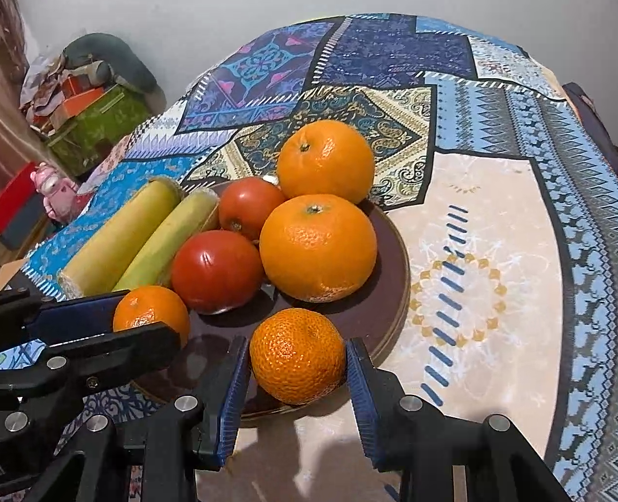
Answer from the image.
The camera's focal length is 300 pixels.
Operator: depth of the patchwork cloth seen at (523, 253)
[centimetres]
Robot: The depth is 13.7 centimetres.
Operator: Could you check if the brown plate seen at (394, 286) is closer to the camera than 10 centimetres?
Robot: Nope.
Operator: Please tell me the depth of the spot at (353, 43) as seen from the camera. [centimetres]
Robot: Close to 37.2 centimetres.
Operator: Which is the closer of the two, the spot at (426, 154) or the spot at (75, 305)?
Robot: The spot at (75, 305) is nearer the lens.
